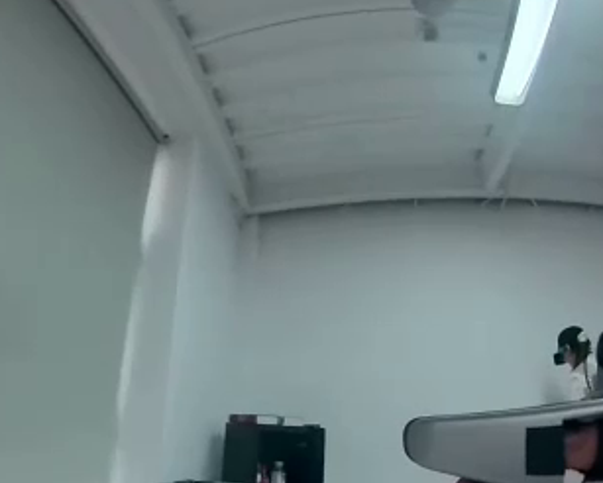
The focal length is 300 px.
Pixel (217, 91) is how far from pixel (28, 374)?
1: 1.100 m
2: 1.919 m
2
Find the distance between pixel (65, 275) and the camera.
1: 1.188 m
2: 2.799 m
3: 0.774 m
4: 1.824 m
3
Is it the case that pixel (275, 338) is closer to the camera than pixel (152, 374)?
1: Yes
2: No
2
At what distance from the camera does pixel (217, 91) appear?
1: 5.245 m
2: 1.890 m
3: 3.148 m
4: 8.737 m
2
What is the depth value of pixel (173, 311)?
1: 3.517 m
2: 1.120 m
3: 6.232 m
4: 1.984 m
2
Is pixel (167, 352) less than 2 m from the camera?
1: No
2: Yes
2
